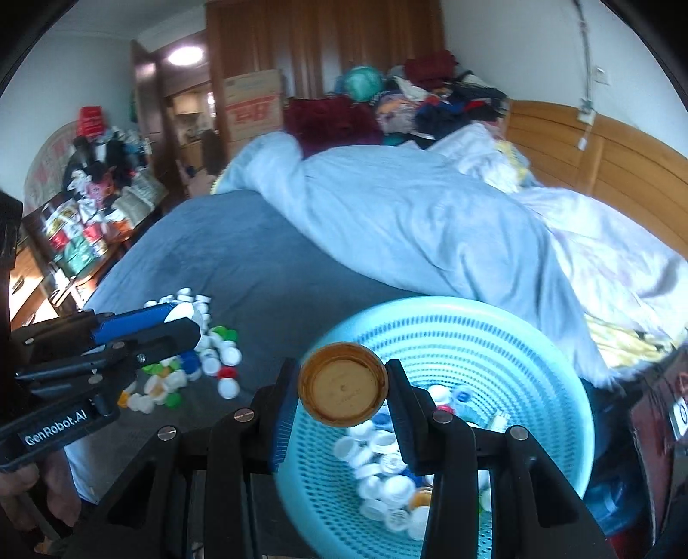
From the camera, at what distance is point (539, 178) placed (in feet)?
3.104

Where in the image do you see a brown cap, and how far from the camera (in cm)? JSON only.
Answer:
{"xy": [343, 390], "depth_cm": 10.8}

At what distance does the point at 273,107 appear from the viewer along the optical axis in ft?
4.581

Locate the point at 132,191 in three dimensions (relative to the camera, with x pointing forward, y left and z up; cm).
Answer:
(140.5, 154.4, 79.2)

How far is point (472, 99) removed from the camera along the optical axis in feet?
3.636

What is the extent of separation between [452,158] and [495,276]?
0.949m

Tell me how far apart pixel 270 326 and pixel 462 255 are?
0.394m

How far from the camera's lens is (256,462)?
0.064m

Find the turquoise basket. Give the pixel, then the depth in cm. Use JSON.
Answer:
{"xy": [473, 344], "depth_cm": 34.5}

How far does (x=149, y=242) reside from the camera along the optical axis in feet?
2.848

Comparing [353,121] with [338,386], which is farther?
[353,121]

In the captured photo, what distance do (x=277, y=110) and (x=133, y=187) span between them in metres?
1.223

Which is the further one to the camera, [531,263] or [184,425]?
[531,263]

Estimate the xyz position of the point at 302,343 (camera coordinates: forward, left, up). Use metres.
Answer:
(0.458, 0.065, -0.082)

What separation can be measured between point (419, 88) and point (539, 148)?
3.057ft

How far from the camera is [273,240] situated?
2.533ft

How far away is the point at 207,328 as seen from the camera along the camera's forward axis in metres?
0.478

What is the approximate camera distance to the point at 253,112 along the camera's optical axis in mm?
1391

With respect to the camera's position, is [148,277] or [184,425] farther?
[148,277]
